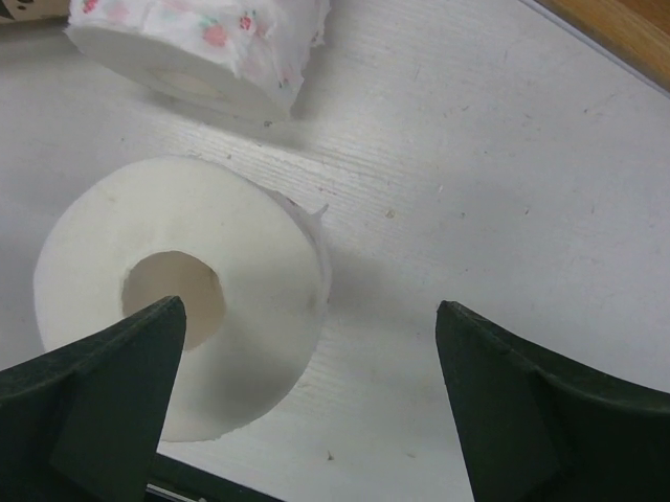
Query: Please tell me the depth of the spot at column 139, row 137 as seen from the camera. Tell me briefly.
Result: Approximately 11.1 in.
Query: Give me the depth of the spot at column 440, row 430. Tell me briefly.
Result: It's 11.1 in away.
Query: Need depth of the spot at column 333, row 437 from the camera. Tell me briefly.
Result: Somewhere near 11.2 in.
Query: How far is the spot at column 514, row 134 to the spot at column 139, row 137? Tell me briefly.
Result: 9.1 in
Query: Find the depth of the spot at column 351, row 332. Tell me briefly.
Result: That's 11.1 in.
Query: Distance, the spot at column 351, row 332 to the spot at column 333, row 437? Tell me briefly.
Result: Estimated: 2.7 in.
